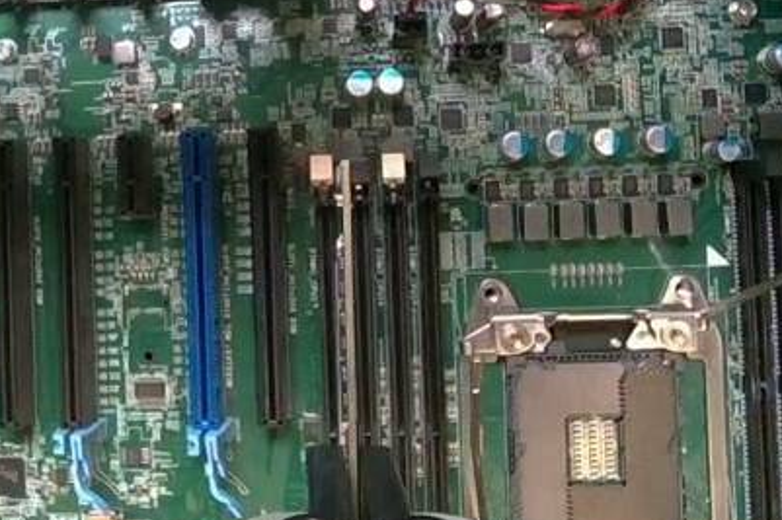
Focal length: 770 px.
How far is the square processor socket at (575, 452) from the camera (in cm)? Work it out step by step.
Actual size ~ 4.9 cm
Endpoints: (512, 454), (680, 449)
Apparent size = sqrt((680 - 512)**2 + (454 - 449)**2) = 168 px
Distance from the camera = focal length * actual size / apparent size = 770 * 4.9 / 168 = 22.5 cm
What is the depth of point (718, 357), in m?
0.226
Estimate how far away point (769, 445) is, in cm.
22.1
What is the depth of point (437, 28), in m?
0.238
